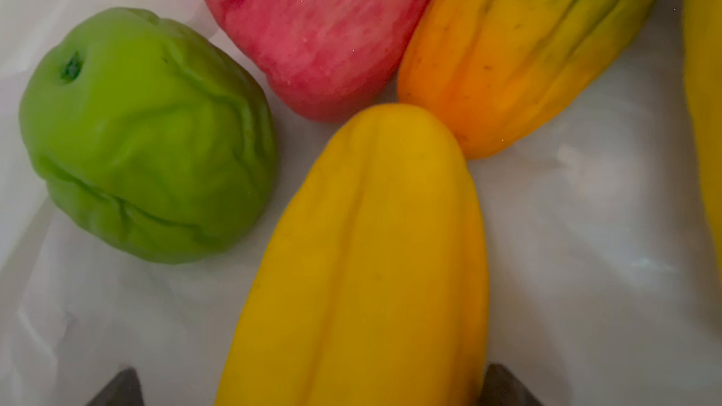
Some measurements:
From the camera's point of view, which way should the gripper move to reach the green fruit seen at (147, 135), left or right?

left

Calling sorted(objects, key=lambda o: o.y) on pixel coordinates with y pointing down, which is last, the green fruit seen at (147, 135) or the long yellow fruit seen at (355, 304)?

the long yellow fruit

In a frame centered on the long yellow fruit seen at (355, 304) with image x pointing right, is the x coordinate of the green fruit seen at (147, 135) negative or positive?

negative

